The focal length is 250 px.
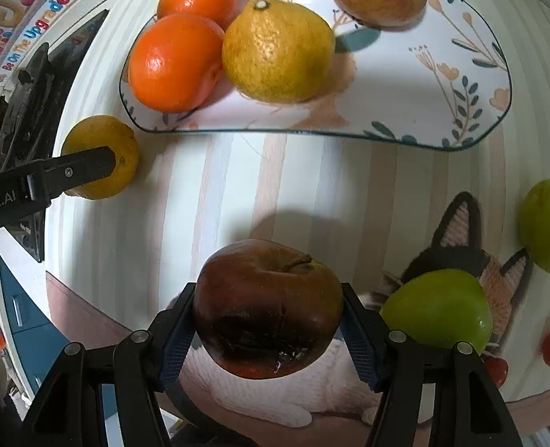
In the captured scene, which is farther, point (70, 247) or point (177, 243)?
point (70, 247)

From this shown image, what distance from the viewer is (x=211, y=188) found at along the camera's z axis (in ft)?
0.514

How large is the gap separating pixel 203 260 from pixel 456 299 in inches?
5.82

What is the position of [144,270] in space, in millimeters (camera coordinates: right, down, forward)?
(-102, 37, 173)

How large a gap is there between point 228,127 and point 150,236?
10.5 cm

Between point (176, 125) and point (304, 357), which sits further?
point (176, 125)

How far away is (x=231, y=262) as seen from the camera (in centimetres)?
9.0

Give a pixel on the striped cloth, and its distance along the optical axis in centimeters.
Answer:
(228,183), 15.3 centimeters

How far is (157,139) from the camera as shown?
17.0cm

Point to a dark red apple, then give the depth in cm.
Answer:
(267, 311), 7.7 cm

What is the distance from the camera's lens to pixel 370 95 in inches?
4.80

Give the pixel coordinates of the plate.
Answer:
(469, 83)

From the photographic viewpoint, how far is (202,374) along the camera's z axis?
0.161 m

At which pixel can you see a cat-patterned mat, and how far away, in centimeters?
(465, 231), 11.6 centimeters

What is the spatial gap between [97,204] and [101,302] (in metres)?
0.097

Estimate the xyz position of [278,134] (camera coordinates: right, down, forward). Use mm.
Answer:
(2, -54, 145)

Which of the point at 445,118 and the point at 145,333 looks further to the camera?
the point at 445,118

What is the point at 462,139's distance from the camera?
0.092m

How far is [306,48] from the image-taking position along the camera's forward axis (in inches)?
3.44

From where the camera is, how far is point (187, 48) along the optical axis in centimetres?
9.7

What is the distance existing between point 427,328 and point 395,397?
0.049 meters
